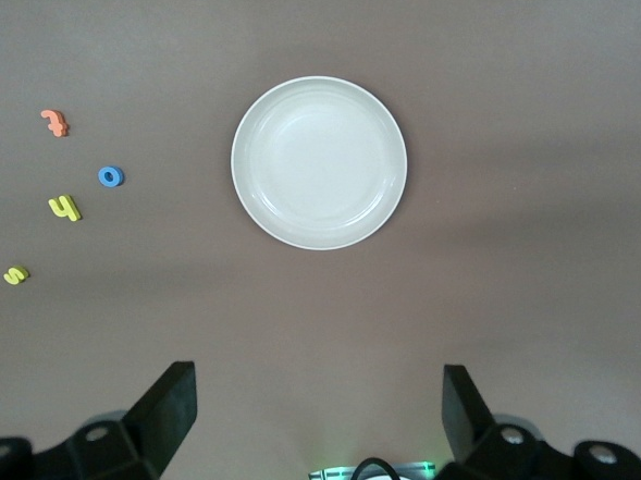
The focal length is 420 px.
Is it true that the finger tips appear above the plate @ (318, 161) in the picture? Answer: No.
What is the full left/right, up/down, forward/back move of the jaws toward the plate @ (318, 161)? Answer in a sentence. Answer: The displacement from the fingertips to the plate @ (318, 161) in the end-effector frame is 24 millimetres left, 89 millimetres up and 340 millimetres forward.
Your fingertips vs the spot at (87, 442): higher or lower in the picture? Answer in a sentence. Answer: In the picture, the fingertips appear higher than the spot at (87, 442).
